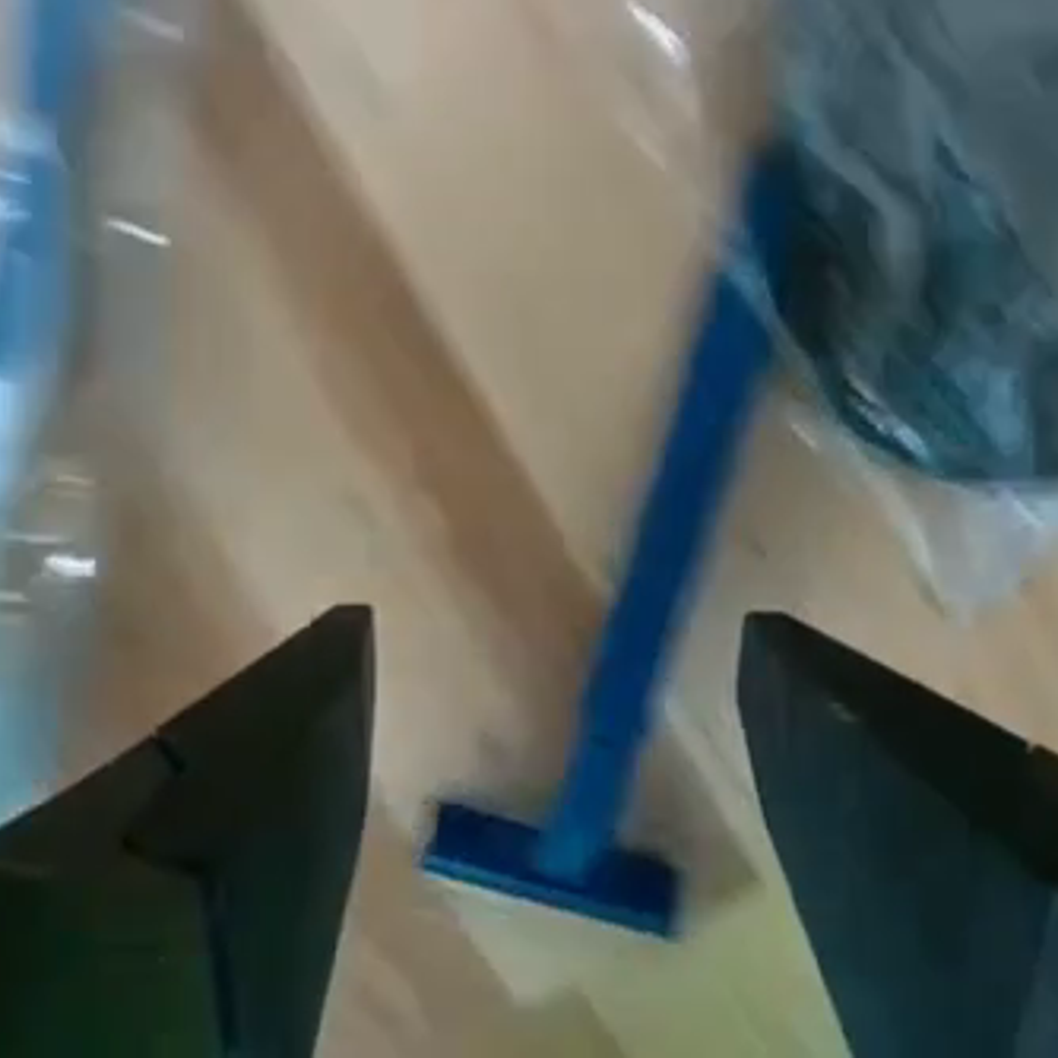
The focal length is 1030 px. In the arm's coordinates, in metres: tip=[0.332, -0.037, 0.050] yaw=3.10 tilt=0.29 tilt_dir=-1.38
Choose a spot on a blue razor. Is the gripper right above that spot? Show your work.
Blue razor: at (628, 679)
Spot straight below the gripper: (558, 606)
Gap right in the image ≈ 0.010 m
Gap up in the image ≈ -0.010 m
Image right, in the arm's axes = (cos(yaw), sin(yaw)) = (cos(3.10), sin(3.10)) = (-0.999, 0.042)
Image up, in the arm's axes = (-sin(yaw), cos(yaw)) = (-0.042, -0.999)
Move = gap right × image right + gap up × image up = 0.010 × (-0.999, 0.042) + (-0.010) × (-0.042, -0.999) = (-0.010, 0.010) m
Goal = tip + move = (0.332, -0.037) + (-0.010, 0.010) = (0.322, -0.027) m
Distance to move = √((-0.010)² + 0.010²) = 0.014 m
Lined up (within 0.02 m)? 0.014 < 0.02, so yes
